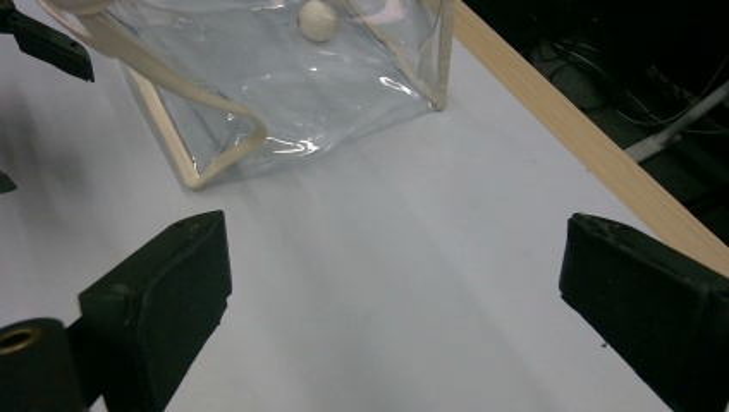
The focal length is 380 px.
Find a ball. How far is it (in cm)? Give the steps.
Position in the image: (317, 19)
Opposite edges: (298, 21), (336, 21)
Span in the image = 336 - 298 = 38 px
True span ~ 4.1 cm
Depth = focal length * true span / span in the image = 380 * 4.1 / 38 = 41.0 cm
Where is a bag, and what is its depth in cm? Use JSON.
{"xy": [284, 95], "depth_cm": 34.5}
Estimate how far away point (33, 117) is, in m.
0.283
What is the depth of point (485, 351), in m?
0.255
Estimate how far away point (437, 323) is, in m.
0.259
